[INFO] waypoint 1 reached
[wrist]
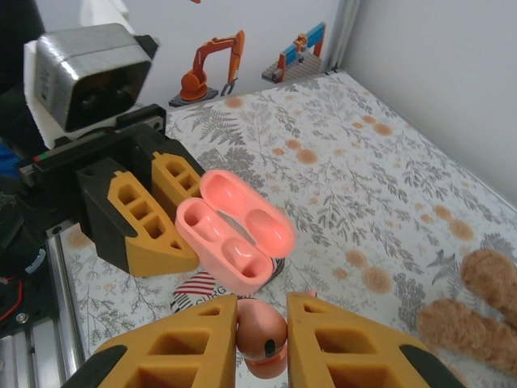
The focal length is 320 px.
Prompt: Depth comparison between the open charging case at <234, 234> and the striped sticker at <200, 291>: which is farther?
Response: The striped sticker.

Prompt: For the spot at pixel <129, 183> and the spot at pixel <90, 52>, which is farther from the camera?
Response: The spot at pixel <129, 183>.

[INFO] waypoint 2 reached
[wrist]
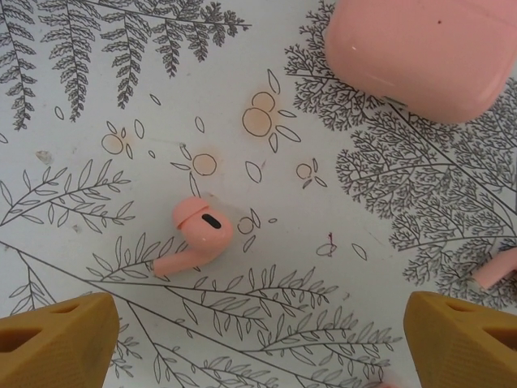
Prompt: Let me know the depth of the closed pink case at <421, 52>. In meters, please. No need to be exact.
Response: About 0.10 metres.

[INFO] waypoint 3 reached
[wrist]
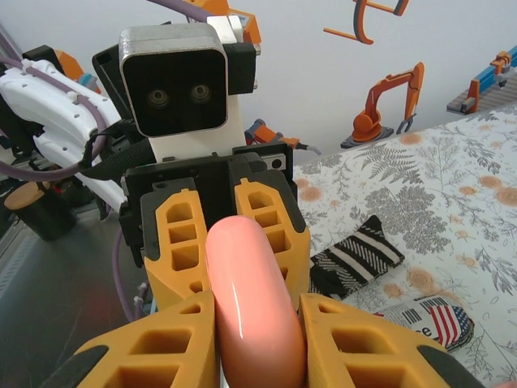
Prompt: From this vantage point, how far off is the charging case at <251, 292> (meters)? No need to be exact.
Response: About 0.08 metres.

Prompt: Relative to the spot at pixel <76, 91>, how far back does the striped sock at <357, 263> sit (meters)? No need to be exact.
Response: About 0.09 metres.

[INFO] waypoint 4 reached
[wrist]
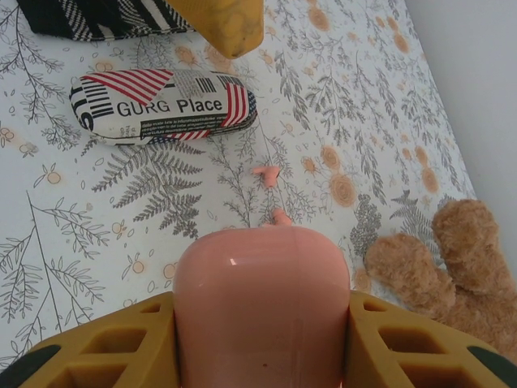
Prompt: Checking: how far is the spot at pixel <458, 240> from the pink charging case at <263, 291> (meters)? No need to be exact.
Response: About 0.33 metres.

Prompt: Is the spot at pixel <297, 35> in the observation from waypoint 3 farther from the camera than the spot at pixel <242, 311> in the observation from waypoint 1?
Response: Yes.

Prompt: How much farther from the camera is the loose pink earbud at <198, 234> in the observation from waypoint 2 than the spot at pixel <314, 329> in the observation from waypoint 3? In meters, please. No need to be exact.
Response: 0.03 metres.

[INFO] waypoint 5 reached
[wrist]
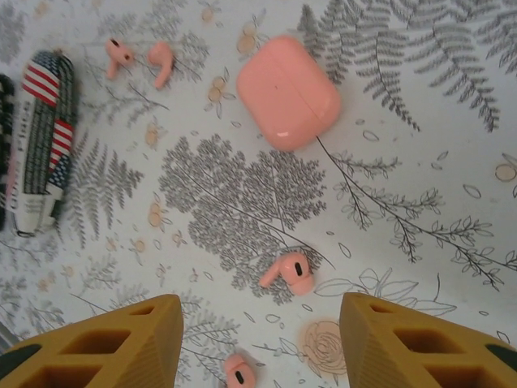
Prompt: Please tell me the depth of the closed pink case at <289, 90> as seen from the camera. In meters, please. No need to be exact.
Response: About 0.16 metres.

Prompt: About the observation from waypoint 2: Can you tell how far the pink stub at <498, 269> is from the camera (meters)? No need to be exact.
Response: About 0.11 metres.

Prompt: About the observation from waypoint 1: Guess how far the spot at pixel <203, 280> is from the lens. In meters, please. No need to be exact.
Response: About 0.41 metres.

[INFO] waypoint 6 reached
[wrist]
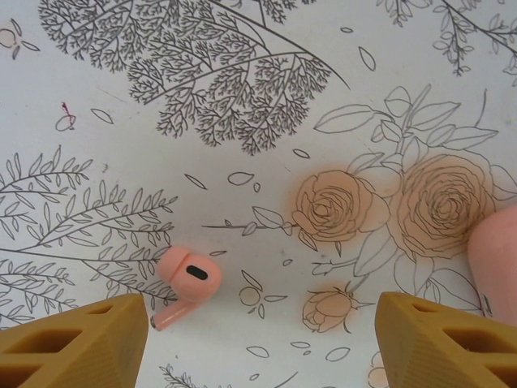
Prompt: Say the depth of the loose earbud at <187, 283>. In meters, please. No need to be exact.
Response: About 0.10 metres.

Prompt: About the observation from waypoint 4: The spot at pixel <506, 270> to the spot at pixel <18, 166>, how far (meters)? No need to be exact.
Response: About 0.46 metres.

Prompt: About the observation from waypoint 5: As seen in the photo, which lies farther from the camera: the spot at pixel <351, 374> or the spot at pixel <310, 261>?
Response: The spot at pixel <310, 261>.

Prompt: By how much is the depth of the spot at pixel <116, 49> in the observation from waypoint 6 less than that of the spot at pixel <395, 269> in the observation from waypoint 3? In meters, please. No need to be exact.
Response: 0.33 metres.

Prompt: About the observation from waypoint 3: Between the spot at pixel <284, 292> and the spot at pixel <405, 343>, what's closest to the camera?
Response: The spot at pixel <405, 343>.

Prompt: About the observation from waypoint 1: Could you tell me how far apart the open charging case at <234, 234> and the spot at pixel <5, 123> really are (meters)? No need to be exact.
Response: About 0.15 metres.

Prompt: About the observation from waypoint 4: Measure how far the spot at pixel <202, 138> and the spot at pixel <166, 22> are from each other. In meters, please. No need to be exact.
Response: About 0.12 metres.

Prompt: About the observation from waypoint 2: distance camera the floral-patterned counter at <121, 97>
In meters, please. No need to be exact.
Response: About 0.12 metres.

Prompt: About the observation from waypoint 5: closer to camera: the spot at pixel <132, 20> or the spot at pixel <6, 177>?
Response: The spot at pixel <132, 20>.

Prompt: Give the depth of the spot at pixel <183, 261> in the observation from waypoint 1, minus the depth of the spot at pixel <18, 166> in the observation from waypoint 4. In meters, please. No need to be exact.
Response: -0.05 metres.

